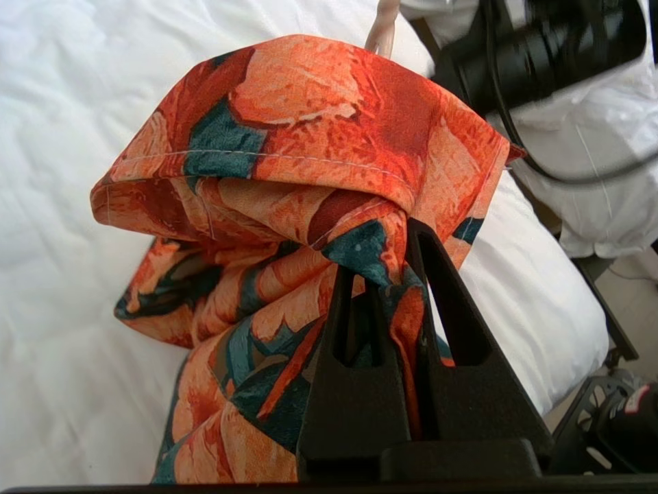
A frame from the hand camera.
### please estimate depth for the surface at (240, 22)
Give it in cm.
About 55.4 centimetres.

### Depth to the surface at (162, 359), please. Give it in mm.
Estimated at 370 millimetres.

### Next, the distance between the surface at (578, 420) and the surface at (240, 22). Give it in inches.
The distance is about 25.6 inches.

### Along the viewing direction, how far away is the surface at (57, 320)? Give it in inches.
Somewhere near 14.0 inches.

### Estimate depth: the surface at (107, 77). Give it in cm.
The depth is 46.3 centimetres.

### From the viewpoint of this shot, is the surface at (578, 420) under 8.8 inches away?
No

